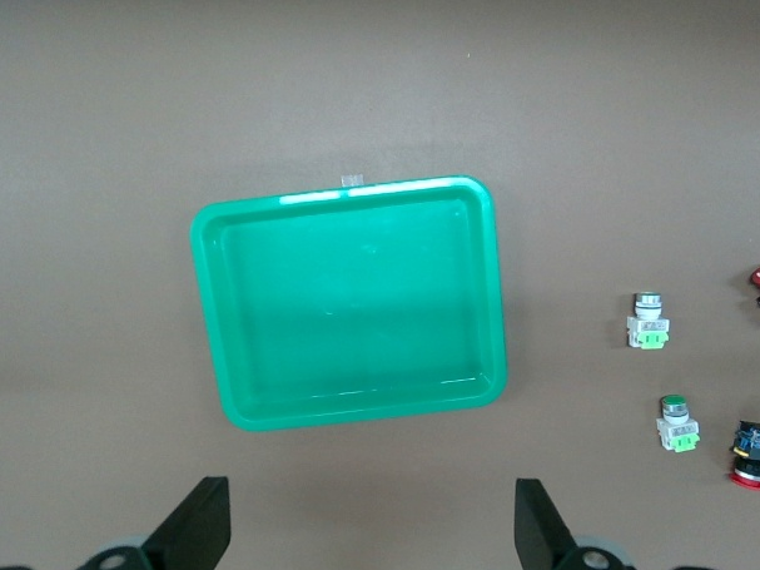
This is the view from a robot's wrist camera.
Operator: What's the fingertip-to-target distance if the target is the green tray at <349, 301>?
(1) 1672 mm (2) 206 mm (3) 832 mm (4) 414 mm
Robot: (4) 414 mm
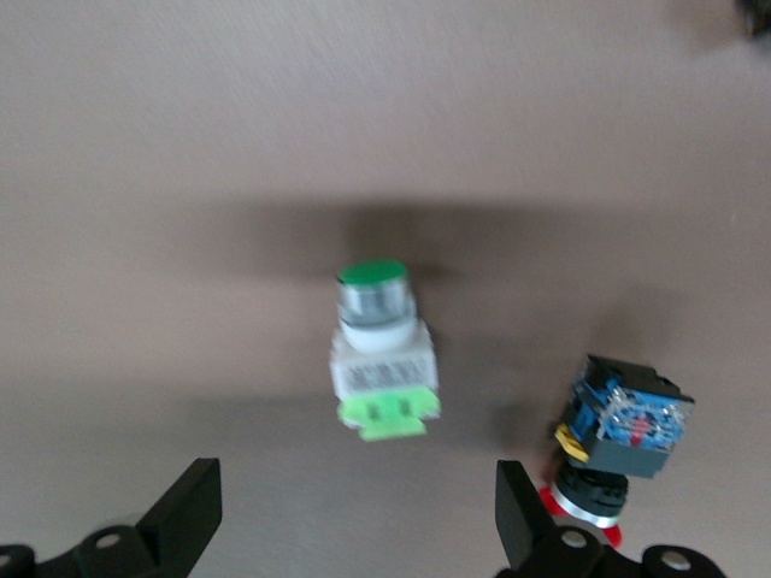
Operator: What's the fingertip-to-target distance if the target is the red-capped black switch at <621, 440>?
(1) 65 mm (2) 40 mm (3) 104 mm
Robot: (3) 104 mm
